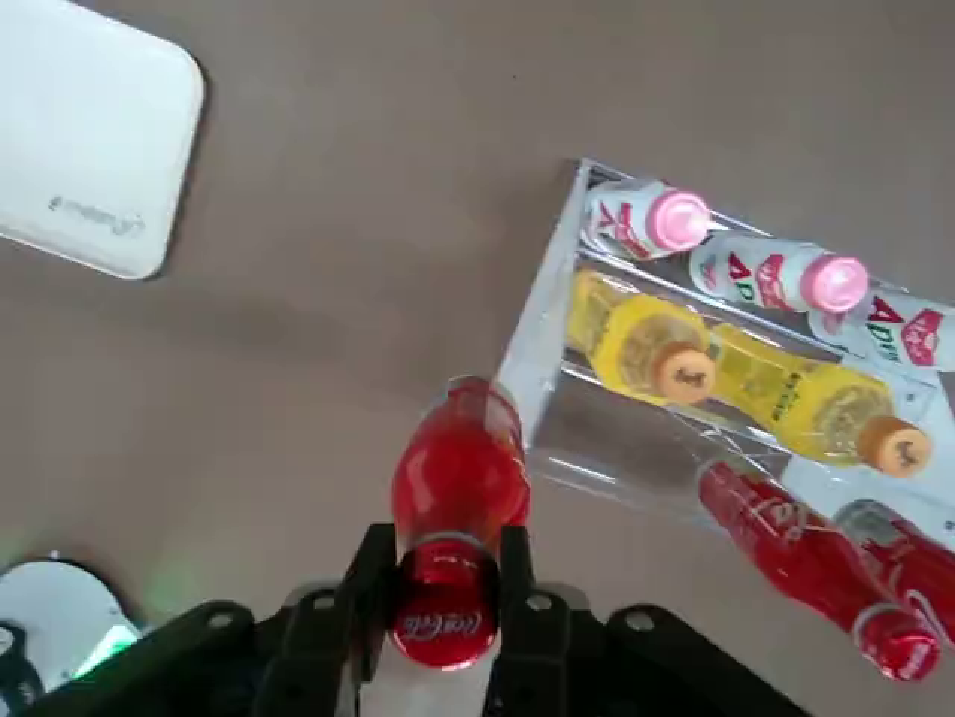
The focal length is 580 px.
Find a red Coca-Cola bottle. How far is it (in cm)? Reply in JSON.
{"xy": [458, 489], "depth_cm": 17.5}
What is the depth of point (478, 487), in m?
0.178
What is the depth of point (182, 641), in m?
0.097
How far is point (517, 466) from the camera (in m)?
0.195
